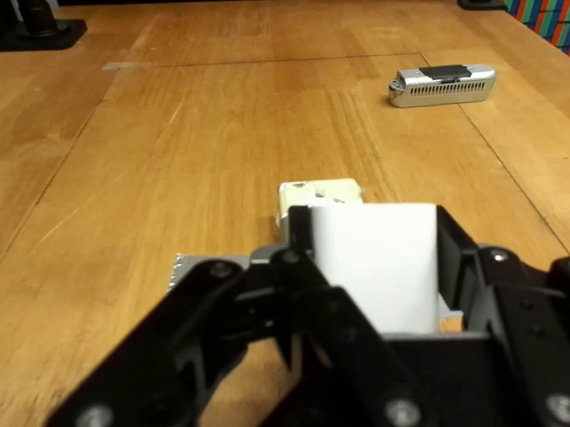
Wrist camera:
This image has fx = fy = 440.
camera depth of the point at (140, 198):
11.2 in
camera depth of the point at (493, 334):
3.5 in
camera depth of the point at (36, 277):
9.3 in
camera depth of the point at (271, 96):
15.5 in
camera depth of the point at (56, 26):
20.5 in
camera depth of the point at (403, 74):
14.2 in
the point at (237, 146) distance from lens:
13.0 in
